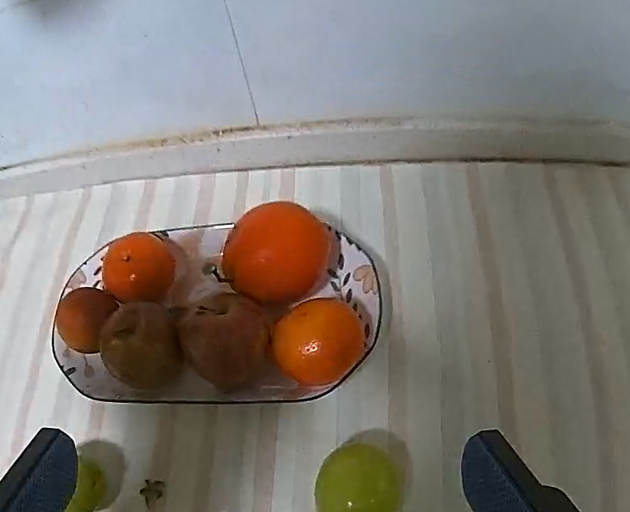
### distance from the point at column 157, row 298 to the oval patterned plate near column 375, row 302 in m? Format: JSON
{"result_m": 0.176}

### is the point at column 157, row 298 closer than 0.23 m to the camera
Format: JSON
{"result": false}

### How far does the oval patterned plate near column 375, row 302 lie from the point of view of this shot in m? Format: JSON
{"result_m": 0.372}

### Estimate the distance that separates the point at column 556, row 407 and the point at column 569, row 413. Use m. Format: JSON
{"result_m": 0.012}

### More than 0.2 m between the camera and the point at column 569, row 413? Format: JSON
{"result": true}

### How far away does the point at column 556, row 407 sit from the point where this was shot in m? Format: JSON
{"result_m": 0.340}

### Length of the straight line joining the point at column 324, row 6 and the point at column 216, row 480 in m? Format: JSON
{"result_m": 0.368}

